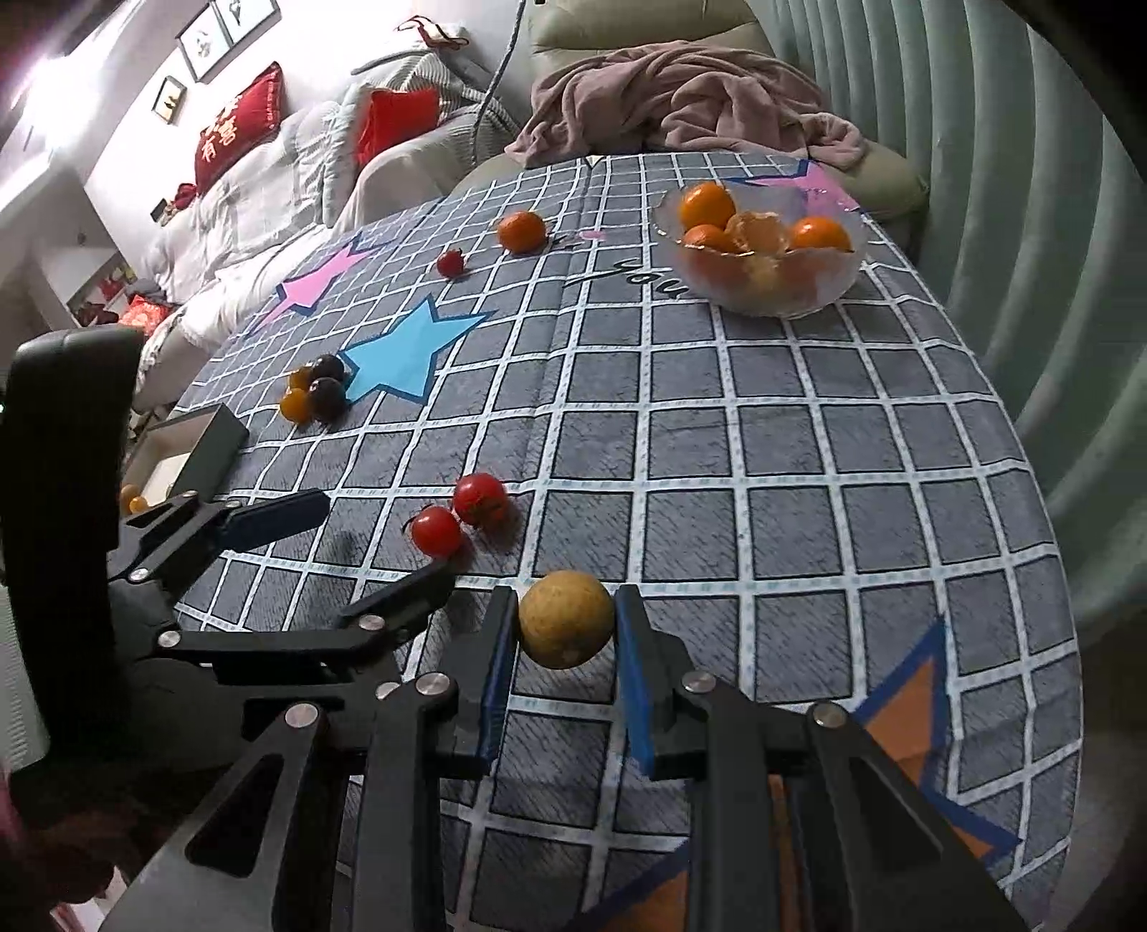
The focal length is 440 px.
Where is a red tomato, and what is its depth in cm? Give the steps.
Location: (479, 502)
Endpoints: (452, 499), (508, 499)
Size in the image = 508 - 452 = 56 px
Real size ≈ 2.2 cm
Depth = focal length × real size / size in the image = 440 × 2.2 / 56 = 17.3 cm
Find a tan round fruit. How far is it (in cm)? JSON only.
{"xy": [567, 609], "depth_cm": 10.6}
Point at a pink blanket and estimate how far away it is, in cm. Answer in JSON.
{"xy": [603, 117], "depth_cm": 62.6}
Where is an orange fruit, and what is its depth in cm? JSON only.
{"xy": [520, 231], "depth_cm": 30.0}
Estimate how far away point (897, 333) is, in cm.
18.1
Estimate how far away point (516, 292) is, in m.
0.280
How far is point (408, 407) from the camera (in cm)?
23.5
